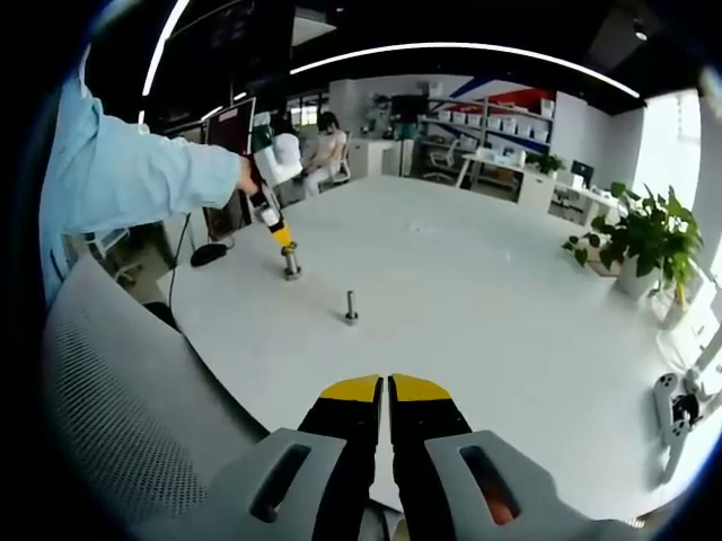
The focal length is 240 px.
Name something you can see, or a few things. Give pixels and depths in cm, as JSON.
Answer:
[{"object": "washer", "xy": [291, 271], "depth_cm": 45.2}, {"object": "stud", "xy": [351, 307], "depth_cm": 35.8}]

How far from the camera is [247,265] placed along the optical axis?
50.0 cm

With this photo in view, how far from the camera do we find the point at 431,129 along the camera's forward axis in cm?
473.4

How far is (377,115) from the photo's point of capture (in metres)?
4.643

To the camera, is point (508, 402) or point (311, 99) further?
point (311, 99)

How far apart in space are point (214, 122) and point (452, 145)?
434.5 centimetres

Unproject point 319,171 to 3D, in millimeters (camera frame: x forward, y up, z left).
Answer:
(2248, 1002, 594)

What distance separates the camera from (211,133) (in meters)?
0.701

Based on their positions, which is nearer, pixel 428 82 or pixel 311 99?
pixel 428 82

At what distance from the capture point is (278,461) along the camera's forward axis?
4.5cm

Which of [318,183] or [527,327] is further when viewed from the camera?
[318,183]

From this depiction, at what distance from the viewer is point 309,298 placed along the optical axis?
41.6 centimetres

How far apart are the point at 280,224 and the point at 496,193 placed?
4263 millimetres

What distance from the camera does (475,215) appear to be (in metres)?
0.785

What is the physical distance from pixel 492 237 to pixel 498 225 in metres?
0.112

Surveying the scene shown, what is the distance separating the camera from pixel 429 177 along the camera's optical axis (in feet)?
14.113

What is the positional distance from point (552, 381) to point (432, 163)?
500.8 cm

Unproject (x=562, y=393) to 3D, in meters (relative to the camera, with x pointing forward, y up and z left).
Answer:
(0.236, -0.184, -0.273)
